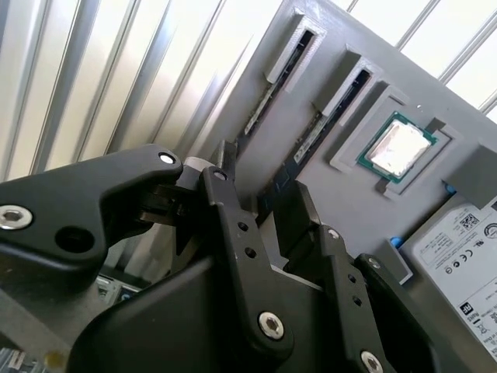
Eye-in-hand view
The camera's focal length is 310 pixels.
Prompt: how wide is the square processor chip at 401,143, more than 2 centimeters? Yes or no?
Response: Yes

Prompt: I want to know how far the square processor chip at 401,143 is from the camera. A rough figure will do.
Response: 19 centimeters

